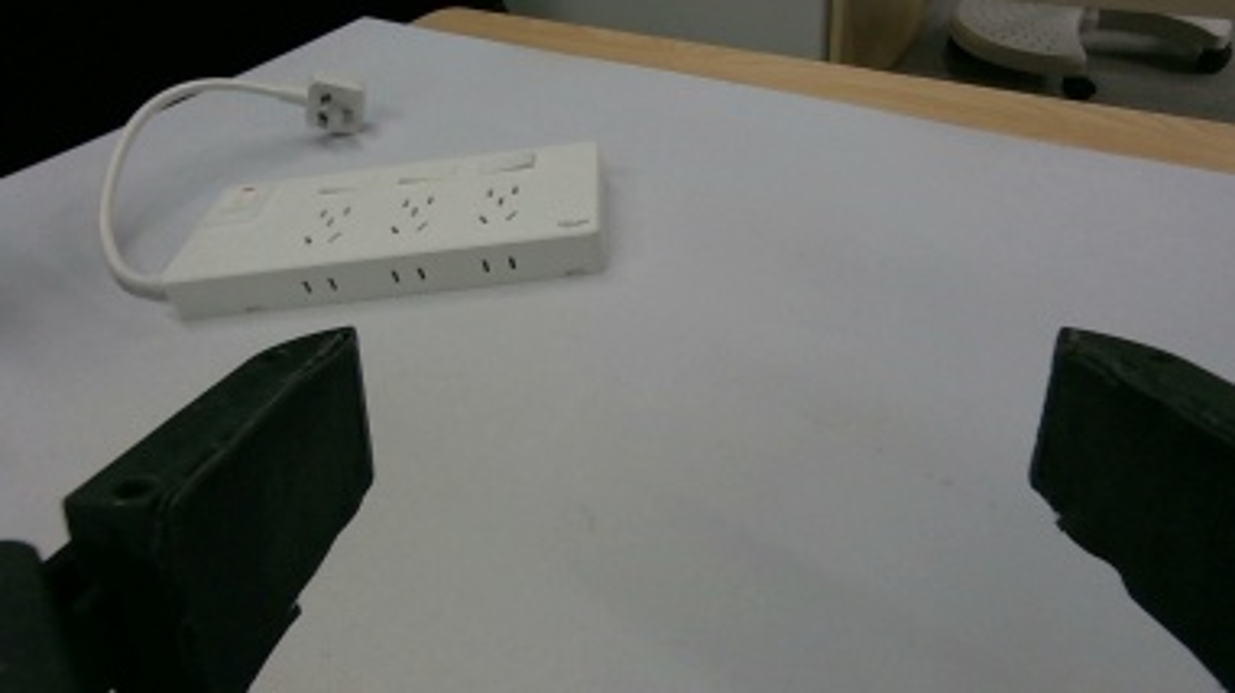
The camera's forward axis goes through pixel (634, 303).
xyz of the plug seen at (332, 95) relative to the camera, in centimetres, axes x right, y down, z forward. (-19.9, -13.7, 46.3)
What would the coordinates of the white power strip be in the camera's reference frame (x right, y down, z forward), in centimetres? (-7.8, -3.9, 33.9)
